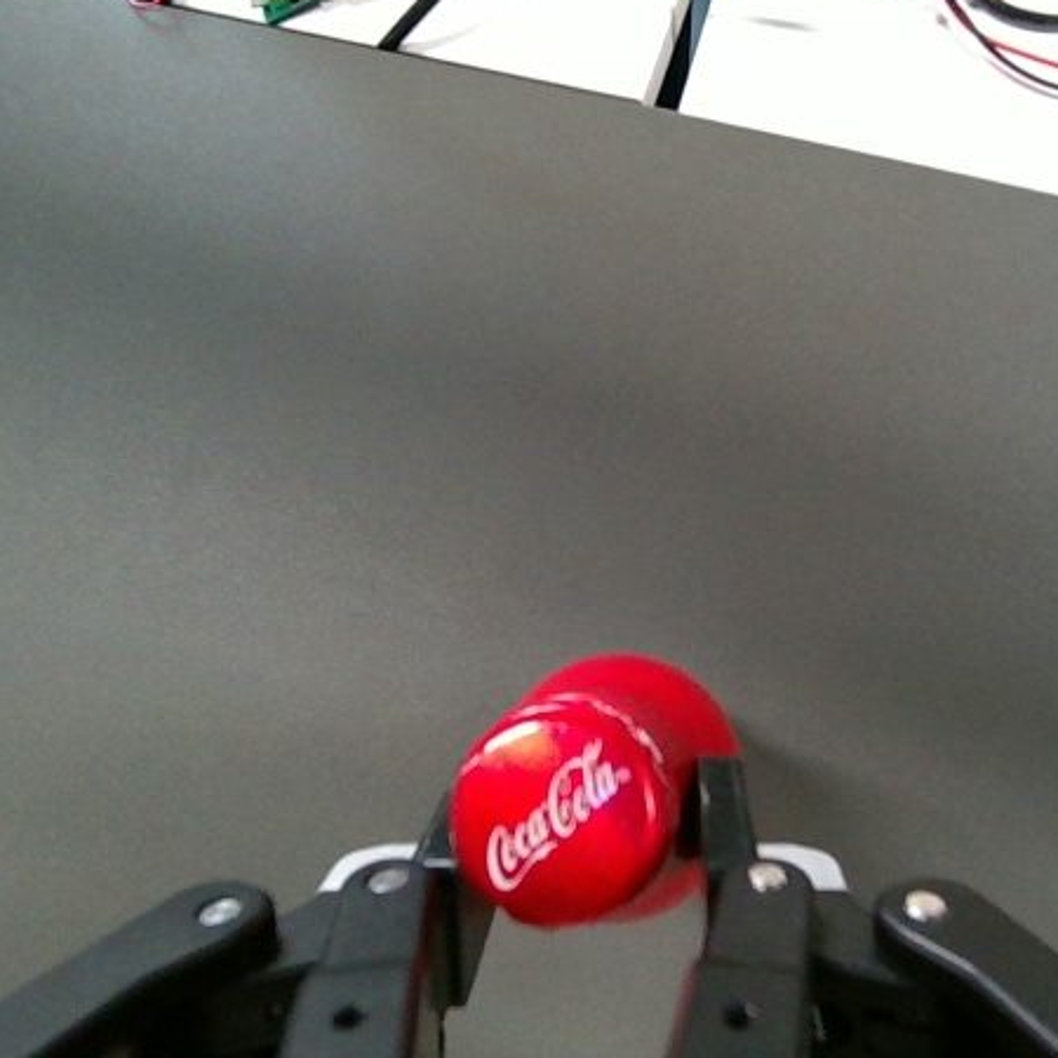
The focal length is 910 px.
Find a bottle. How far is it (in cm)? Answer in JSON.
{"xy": [570, 793], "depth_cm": 11.3}
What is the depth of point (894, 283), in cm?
32.4
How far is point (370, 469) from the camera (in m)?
0.315
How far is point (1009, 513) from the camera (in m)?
0.301
